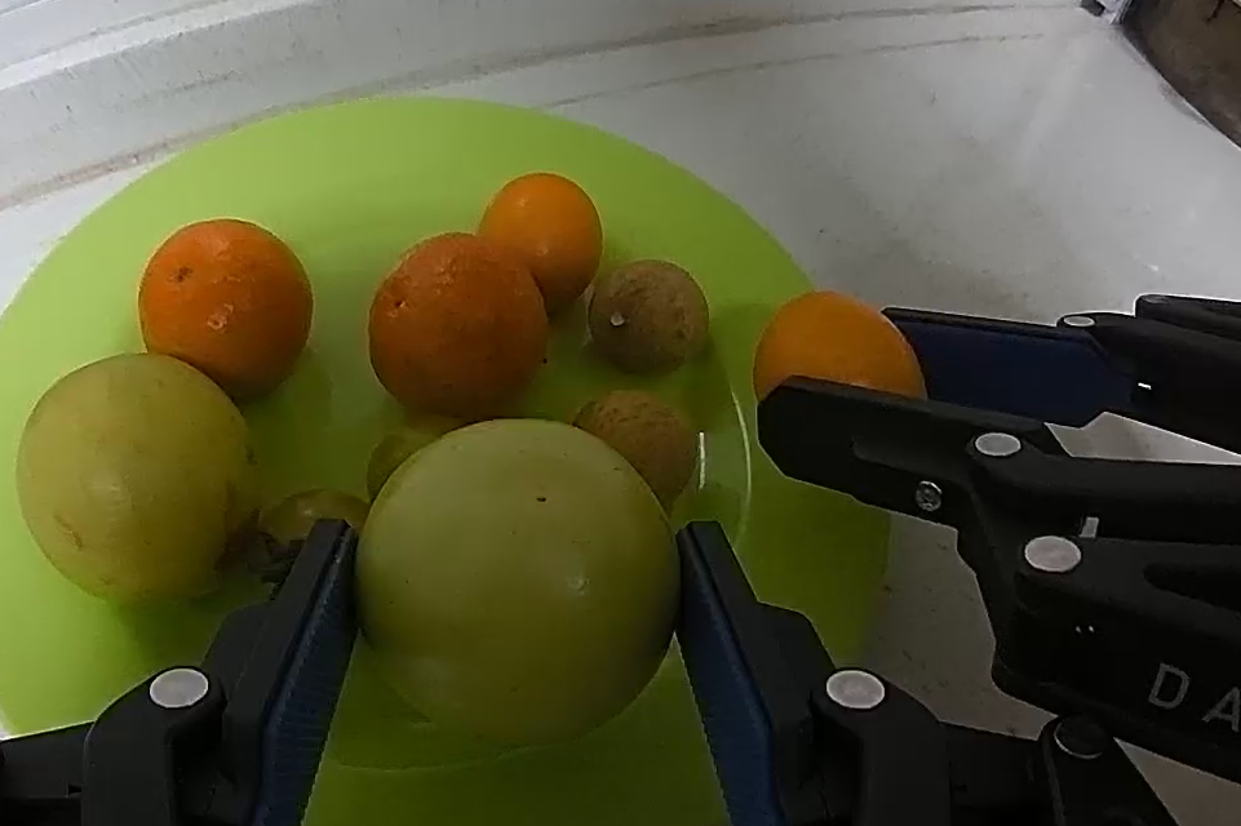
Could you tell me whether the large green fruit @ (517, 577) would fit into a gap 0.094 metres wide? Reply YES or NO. YES
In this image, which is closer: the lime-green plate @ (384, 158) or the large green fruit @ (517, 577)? large green fruit
